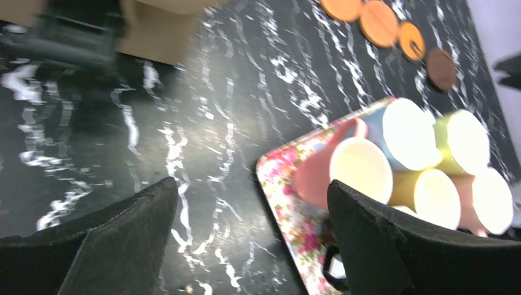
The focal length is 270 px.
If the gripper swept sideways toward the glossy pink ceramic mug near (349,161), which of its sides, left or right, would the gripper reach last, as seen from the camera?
Right
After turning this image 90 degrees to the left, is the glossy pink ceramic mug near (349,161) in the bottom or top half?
Top
